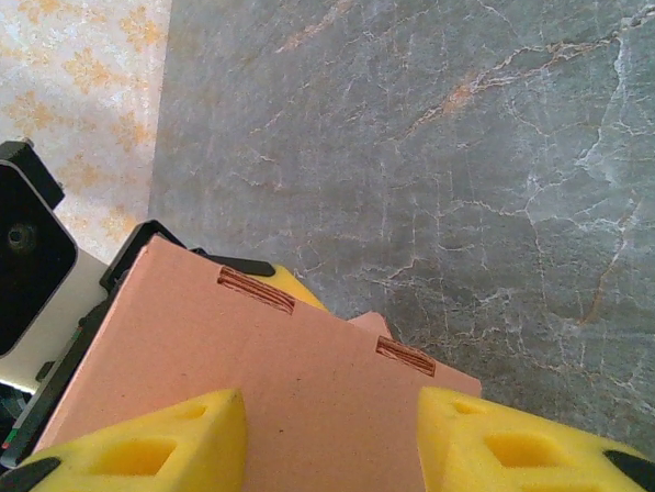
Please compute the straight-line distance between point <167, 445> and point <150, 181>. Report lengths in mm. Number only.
661
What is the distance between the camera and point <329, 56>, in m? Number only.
0.263
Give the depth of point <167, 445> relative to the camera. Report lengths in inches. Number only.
2.8
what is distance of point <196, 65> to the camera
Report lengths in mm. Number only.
480
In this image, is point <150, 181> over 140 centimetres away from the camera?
no
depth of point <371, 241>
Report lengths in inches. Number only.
8.9
